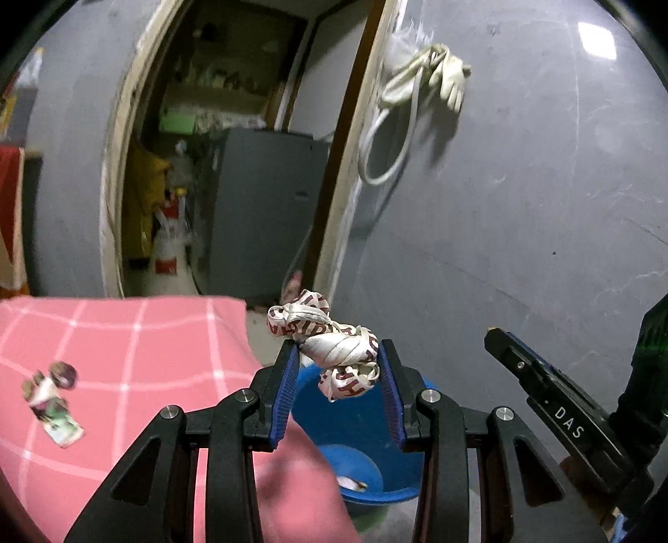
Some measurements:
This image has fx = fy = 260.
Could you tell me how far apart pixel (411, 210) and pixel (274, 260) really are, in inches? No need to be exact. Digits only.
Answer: 27
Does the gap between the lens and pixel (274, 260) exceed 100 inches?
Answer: no
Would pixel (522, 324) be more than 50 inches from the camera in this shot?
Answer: no
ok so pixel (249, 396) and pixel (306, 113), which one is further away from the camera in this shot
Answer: pixel (306, 113)
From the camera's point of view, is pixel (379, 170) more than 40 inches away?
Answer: no
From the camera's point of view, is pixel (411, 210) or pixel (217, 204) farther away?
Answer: pixel (217, 204)
